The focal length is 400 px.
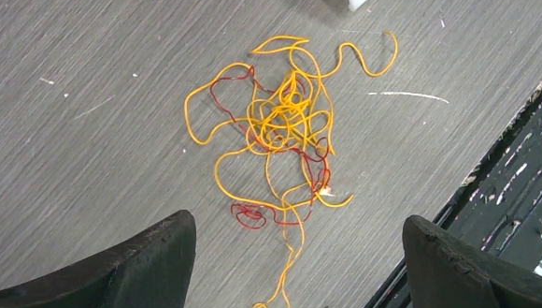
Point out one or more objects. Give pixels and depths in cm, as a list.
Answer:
- bench (49, 85): 33.9 cm

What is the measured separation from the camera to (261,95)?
13.96 inches

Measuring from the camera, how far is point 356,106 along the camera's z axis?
0.362m

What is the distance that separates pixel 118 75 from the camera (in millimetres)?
344

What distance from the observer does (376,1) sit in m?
0.362

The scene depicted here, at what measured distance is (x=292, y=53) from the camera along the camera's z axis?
35.6cm

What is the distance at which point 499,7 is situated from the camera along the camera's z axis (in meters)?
0.373

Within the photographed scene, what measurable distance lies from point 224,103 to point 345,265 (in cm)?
18.1

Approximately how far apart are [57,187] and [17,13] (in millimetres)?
139

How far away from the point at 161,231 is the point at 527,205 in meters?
0.385

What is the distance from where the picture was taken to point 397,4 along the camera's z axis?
1.193ft

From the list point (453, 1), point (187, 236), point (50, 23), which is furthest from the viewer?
point (453, 1)

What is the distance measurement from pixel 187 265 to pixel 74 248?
244 mm

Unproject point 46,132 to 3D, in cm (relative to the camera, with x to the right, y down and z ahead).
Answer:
(-18.0, -1.7, 34.0)

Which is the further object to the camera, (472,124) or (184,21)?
(472,124)

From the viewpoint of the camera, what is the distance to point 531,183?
14.89 inches

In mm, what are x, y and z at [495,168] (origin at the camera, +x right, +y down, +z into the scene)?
(219, 14, 376)

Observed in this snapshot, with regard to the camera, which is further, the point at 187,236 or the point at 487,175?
the point at 487,175
